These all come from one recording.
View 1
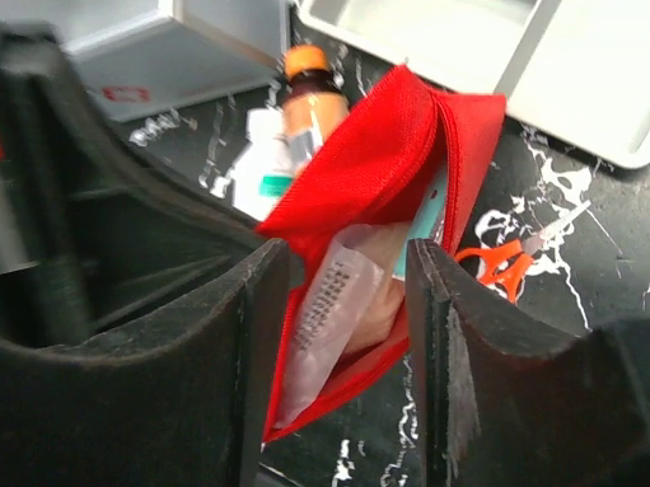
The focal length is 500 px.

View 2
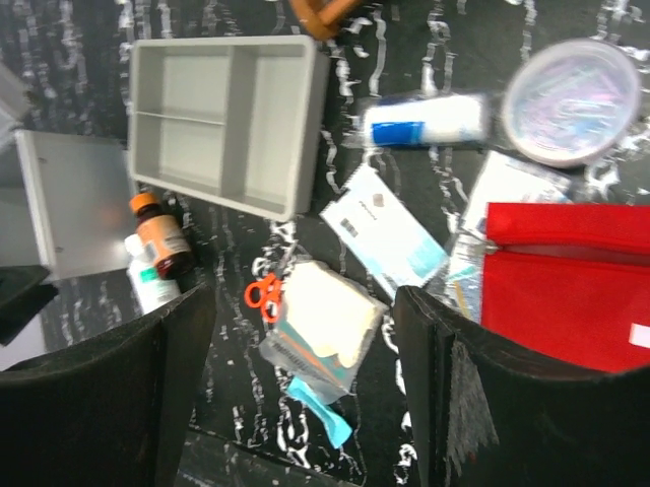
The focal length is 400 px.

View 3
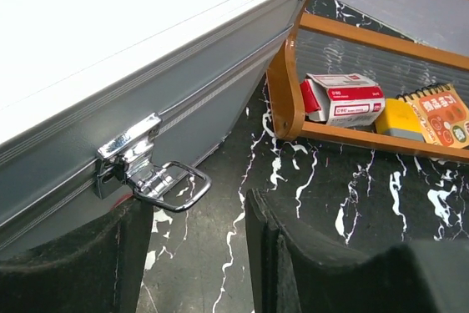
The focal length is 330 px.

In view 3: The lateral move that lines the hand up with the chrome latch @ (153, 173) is 1.7 centimetres left.
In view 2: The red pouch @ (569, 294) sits 22.6 centimetres from the camera.
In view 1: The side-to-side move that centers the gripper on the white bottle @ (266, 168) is 6.0 centimetres left.
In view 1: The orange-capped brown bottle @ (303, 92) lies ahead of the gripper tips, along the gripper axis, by 17.3 centimetres.
